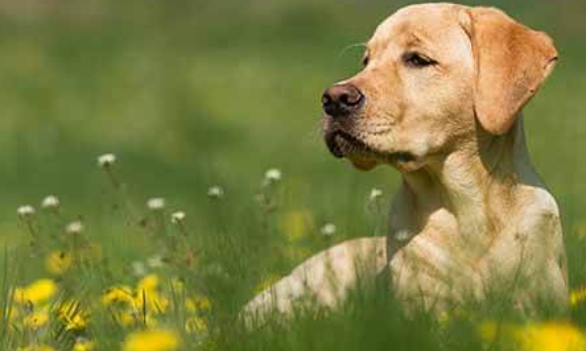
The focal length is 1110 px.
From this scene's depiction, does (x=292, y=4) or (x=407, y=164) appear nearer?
(x=407, y=164)

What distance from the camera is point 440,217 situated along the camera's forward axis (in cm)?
343

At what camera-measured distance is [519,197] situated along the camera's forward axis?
3.38 metres

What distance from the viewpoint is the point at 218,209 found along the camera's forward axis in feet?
10.1

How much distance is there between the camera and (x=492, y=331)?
2.12m

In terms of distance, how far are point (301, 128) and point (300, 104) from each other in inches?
49.7

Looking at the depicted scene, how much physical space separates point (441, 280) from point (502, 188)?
463mm

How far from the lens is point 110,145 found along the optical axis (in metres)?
9.99

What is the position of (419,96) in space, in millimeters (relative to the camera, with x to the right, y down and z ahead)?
(384, -240, 3414)

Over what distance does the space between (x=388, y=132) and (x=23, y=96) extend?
10.4 metres

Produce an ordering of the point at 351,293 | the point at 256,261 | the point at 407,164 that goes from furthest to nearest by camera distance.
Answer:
1. the point at 407,164
2. the point at 256,261
3. the point at 351,293

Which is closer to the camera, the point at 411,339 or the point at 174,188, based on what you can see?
the point at 411,339

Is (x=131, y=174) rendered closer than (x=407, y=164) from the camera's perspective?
No

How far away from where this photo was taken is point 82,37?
17.5m

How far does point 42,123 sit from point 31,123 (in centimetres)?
13

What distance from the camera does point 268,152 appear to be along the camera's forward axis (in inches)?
385

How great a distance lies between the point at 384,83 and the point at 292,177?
4181 millimetres

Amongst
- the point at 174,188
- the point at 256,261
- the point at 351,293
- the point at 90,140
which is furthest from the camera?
the point at 90,140

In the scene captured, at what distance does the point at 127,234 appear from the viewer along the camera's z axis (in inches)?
210

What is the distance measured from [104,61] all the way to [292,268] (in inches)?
489

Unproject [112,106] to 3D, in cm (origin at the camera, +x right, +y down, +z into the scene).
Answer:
(-207, -80, 1268)

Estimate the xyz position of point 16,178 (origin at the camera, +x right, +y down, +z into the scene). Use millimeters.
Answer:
(-2191, 26, 8706)

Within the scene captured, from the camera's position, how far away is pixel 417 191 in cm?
352
